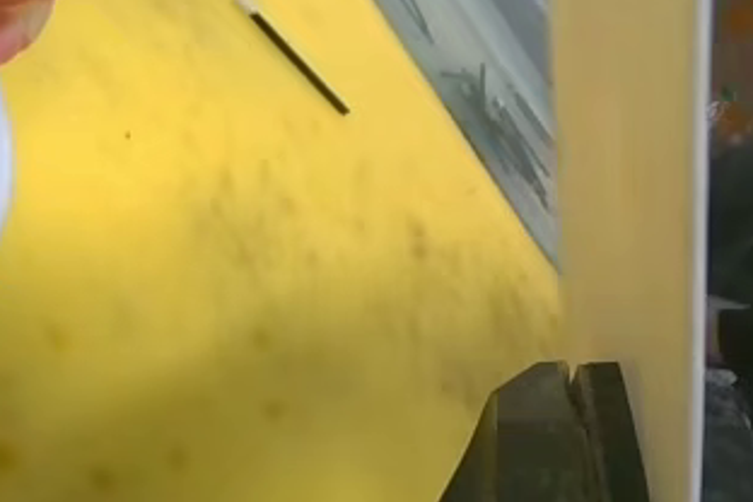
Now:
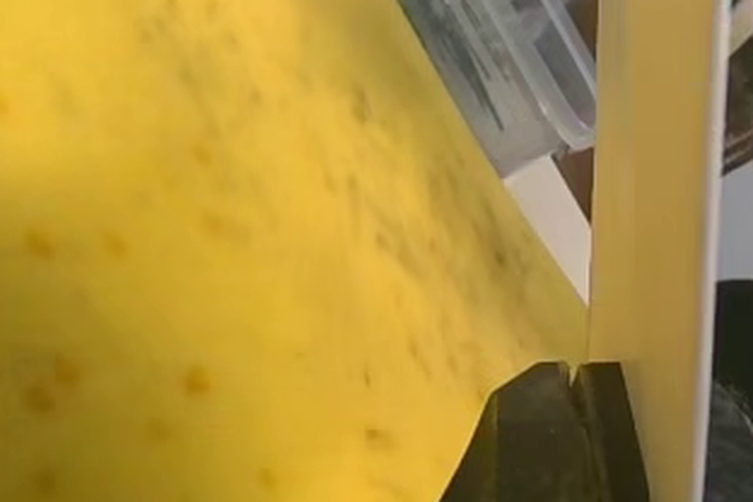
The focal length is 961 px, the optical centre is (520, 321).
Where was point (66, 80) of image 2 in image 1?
[123, 294]
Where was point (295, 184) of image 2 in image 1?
[354, 345]
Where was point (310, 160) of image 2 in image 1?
[368, 315]
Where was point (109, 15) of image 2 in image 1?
[164, 212]
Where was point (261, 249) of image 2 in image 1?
[322, 426]
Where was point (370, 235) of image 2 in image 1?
[432, 381]
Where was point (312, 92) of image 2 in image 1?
[368, 240]
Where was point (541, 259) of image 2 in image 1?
hidden
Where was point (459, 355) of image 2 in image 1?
hidden
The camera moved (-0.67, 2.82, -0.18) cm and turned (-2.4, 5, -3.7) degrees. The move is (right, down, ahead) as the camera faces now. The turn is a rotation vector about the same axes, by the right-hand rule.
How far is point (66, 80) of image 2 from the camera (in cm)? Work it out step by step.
Same point in image 1: (123, 294)
Lens distortion: small
With the camera's turn undone = (123, 294) rotated by (2.4, -5, 3.7) degrees = (24, 222)
Parallax in y = 222 - 80 = 142 px
Pixels from centre = 222 - 321 = -99 px
Depth = (focal length * move down - pixels from centre * move ahead) / parallax = (961 * 2.82 - (-99) * (-0.18)) / 142 = (2710.02 - 17.82) / 142 = 2692.2 / 142 = 19.0 cm
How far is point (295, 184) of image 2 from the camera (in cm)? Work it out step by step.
Same point in image 1: (354, 345)
Lens distortion: small
With the camera's turn undone = (354, 345) rotated by (2.4, -5, 3.7) degrees = (266, 291)
Parallax in y = 291 - 184 = 107 px
Pixels from centre = 291 - 321 = -30 px
Depth = (focal length * move down - pixels from centre * move ahead) / parallax = (961 * 2.82 - (-30) * (-0.18)) / 107 = (2710.02 - 5.4) / 107 = 2704.62 / 107 = 25.3 cm
